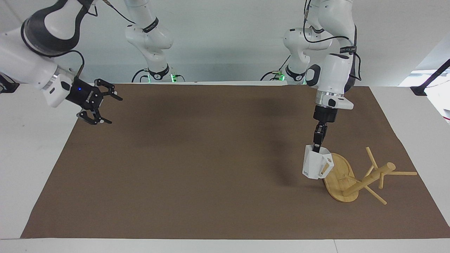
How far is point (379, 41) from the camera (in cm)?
174.7
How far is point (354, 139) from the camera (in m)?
1.044
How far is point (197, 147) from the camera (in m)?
0.999
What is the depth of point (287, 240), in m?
0.782
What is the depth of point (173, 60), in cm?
184.2
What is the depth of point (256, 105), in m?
1.161
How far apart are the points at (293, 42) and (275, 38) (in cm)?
65.0
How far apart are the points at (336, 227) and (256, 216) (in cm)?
30.1
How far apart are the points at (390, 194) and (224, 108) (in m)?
0.822
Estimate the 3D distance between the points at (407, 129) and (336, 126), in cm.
37.3
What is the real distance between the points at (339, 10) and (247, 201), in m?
0.770
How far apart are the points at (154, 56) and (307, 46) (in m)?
0.825
